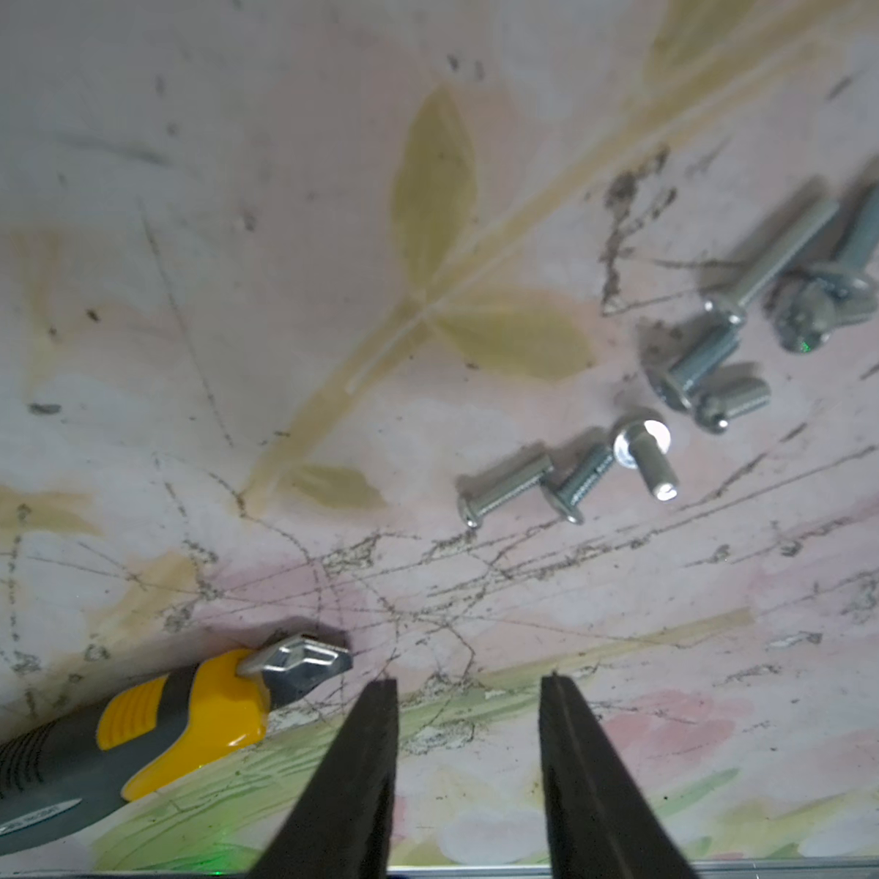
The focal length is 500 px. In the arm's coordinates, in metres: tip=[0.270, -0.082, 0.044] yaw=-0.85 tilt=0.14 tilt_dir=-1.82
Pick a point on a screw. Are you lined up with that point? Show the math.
Screw: pixel (524, 477)
Going straight down, the gripper lands at: (459, 565)
Gap right in the picture ≈ 0.014 m
Gap up in the picture ≈ 0.029 m
Picture right, in the arm's axes = (cos(yaw), sin(yaw)) = (cos(-0.85), sin(-0.85)) = (0.660, -0.751)
Picture up, in the arm's axes = (-sin(yaw), cos(yaw)) = (0.751, 0.660)
Move = gap right · picture right + gap up · picture up = 0.014 · (0.660, -0.751) + 0.029 · (0.751, 0.660) = (0.031, 0.009) m
New position = tip + move = (0.270, -0.082) + (0.031, 0.009) = (0.301, -0.073) m
Length of the move = √(0.031² + 0.009²) = 0.032 m
Lined up (within 0.02 m)? 0.032 ≥ 0.02, so no
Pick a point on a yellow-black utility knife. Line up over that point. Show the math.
Yellow-black utility knife: pixel (56, 779)
Going straight down, the gripper lands at: (459, 565)
Gap right in the picture ≈ -0.109 m
Gap up in the picture ≈ -0.050 m
Picture right, in the arm's axes = (cos(yaw), sin(yaw)) = (cos(-0.85), sin(-0.85)) = (0.660, -0.751)
Picture up, in the arm's axes = (-sin(yaw), cos(yaw)) = (0.751, 0.660)
Move = gap right · picture right + gap up · picture up = -0.109 · (0.660, -0.751) + (-0.050) · (0.751, 0.660) = (-0.109, 0.049) m
New position = tip + move = (0.270, -0.082) + (-0.109, 0.049) = (0.161, -0.033) m
Length of the move = √((-0.109)² + 0.049²) = 0.120 m
Already lined up (within 0.02 m)? 0.120 ≥ 0.02, so no
